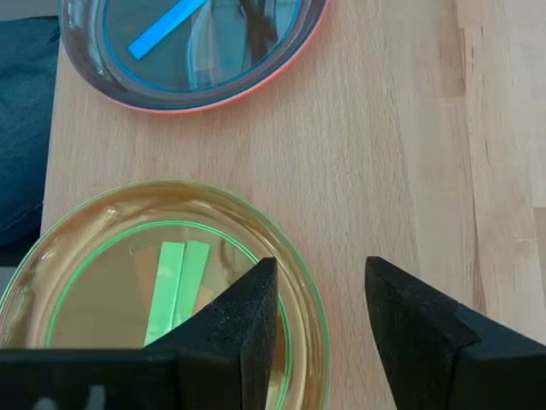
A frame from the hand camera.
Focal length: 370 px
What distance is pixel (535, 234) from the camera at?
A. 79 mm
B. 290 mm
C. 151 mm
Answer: B
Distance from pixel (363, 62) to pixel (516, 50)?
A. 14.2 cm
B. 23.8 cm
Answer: B
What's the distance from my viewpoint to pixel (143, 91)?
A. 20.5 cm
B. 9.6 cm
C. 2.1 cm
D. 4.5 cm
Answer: A
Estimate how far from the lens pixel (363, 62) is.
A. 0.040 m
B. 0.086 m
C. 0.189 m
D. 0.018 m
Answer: C
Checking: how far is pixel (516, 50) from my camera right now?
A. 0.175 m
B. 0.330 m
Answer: B
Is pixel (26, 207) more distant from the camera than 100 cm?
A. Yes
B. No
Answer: B
